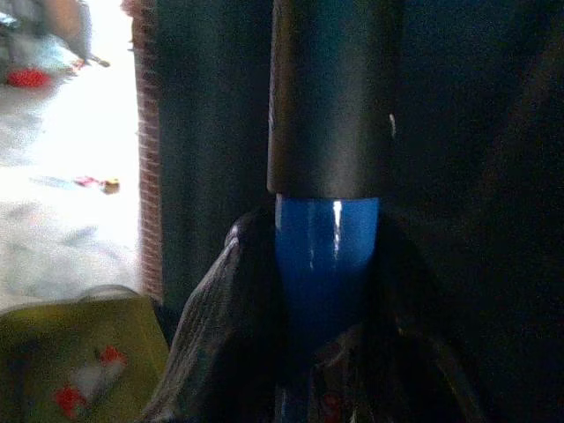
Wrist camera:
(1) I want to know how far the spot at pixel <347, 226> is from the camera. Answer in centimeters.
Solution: roughly 6.6 cm
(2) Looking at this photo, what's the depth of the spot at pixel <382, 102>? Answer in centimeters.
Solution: roughly 6.4 cm
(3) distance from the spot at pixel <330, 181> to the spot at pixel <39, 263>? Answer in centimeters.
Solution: roughly 124.2 cm
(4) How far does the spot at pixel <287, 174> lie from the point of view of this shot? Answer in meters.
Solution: roughly 0.066 m
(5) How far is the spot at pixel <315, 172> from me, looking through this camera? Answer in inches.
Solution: roughly 2.5 in
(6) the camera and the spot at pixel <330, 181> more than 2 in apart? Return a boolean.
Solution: true
